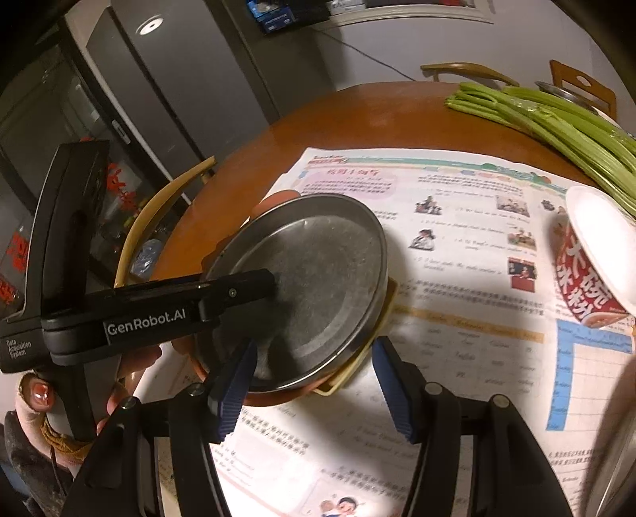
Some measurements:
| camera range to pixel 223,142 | 871 millimeters. |
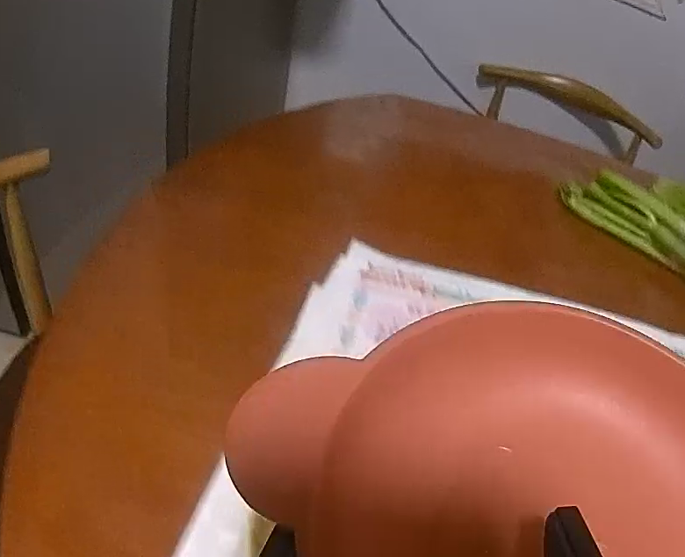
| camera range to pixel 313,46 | 1373 millimeters. |
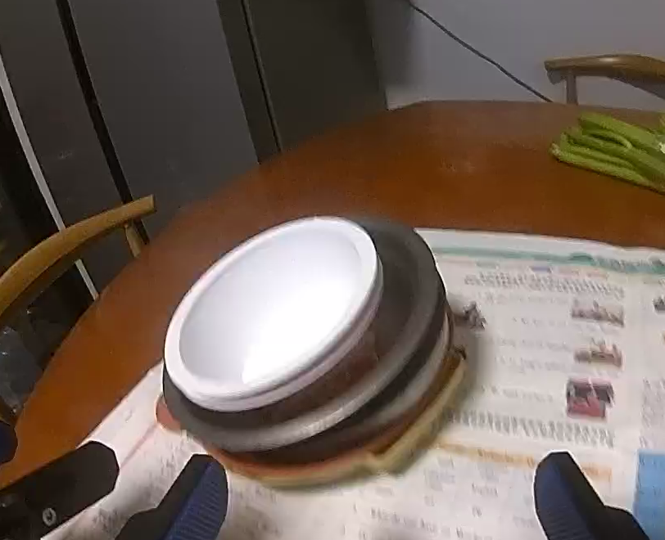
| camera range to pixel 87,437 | 288 millimeters. |
